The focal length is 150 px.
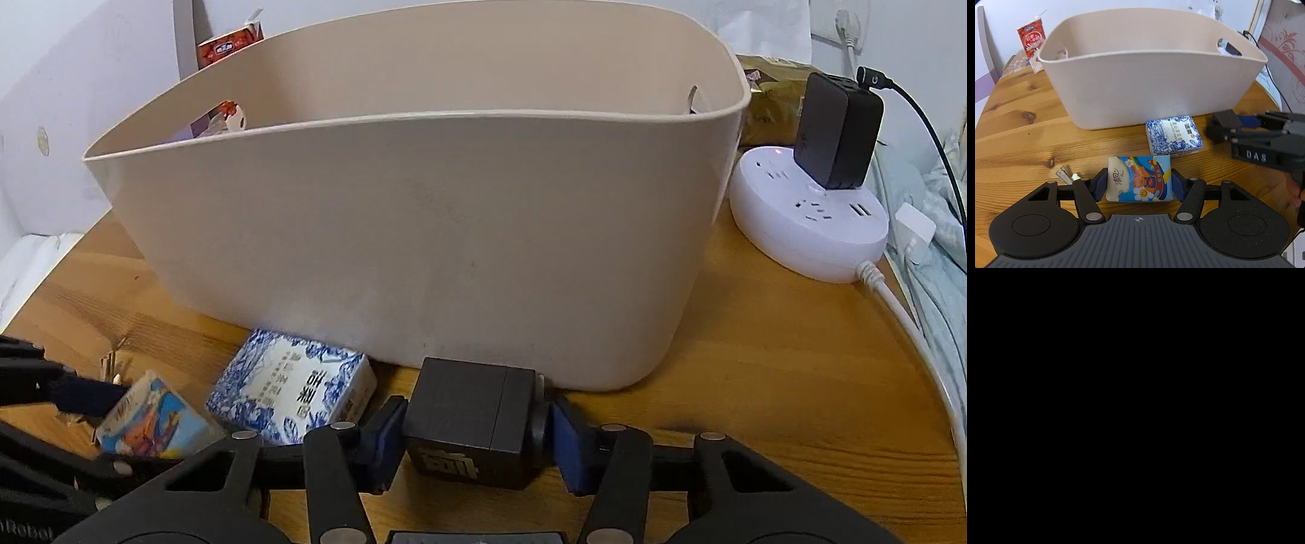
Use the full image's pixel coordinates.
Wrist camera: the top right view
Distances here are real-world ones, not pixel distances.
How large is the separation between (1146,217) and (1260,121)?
225 mm

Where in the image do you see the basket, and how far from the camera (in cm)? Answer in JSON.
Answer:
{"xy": [1150, 82], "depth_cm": 13.4}

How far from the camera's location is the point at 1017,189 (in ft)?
0.49

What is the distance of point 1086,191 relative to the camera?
8.3 centimetres

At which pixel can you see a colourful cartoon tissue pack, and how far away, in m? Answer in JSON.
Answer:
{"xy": [1140, 178], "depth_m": 0.137}

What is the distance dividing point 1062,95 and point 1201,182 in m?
0.14

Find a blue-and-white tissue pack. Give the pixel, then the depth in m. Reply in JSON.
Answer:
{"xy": [1173, 134], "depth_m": 0.179}

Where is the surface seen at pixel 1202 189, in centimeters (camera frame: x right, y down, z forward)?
(3.8, 3.3, 8.5)

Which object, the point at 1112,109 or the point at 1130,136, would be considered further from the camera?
the point at 1130,136

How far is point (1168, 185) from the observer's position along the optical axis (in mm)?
134

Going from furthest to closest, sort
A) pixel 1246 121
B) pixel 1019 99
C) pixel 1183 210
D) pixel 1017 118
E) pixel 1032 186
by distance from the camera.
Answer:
pixel 1019 99 → pixel 1017 118 → pixel 1246 121 → pixel 1032 186 → pixel 1183 210

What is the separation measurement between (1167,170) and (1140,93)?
0.08 meters

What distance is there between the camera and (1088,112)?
16.0 centimetres

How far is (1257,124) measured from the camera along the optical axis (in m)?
0.19

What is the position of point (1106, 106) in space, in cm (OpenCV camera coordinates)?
(-3.5, -2.9, 15.6)

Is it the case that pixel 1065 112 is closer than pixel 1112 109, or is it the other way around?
pixel 1112 109

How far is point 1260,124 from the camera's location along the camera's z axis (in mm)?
183

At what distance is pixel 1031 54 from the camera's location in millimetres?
242

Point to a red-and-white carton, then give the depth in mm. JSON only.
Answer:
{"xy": [1031, 44], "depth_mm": 224}

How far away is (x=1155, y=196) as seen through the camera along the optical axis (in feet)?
0.43
